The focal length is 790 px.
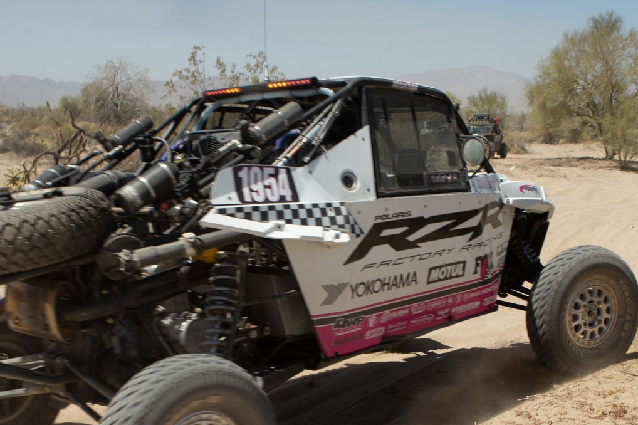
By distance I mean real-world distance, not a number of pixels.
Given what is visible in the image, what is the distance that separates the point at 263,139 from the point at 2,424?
2.43 metres

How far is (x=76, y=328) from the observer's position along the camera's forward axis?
4.19 metres

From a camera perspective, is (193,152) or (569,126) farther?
(569,126)

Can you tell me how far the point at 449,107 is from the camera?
18.3 ft

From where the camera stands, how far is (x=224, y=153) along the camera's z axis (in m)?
4.60

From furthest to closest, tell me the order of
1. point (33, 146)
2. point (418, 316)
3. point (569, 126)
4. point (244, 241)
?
point (569, 126) > point (33, 146) > point (418, 316) > point (244, 241)

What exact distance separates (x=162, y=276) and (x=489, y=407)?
251 centimetres

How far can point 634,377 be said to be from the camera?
220 inches

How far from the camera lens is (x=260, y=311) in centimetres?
477

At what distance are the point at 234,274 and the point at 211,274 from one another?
0.14 m

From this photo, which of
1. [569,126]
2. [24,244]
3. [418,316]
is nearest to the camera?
[24,244]

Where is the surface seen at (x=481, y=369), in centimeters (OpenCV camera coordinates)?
(133, 129, 639)

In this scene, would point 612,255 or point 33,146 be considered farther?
point 33,146

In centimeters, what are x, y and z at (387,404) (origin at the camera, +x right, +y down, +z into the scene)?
(51, 143, 576)

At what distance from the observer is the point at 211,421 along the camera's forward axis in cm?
361

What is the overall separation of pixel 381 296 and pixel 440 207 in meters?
0.77

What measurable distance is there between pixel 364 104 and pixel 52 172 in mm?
1950

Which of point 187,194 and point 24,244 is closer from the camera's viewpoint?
point 24,244

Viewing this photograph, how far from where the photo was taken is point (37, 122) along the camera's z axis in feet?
85.0

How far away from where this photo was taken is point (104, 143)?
517 centimetres

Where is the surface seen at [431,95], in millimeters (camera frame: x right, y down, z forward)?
(755, -778, 5402)

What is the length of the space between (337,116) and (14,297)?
6.90 feet

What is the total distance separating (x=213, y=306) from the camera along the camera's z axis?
13.9ft
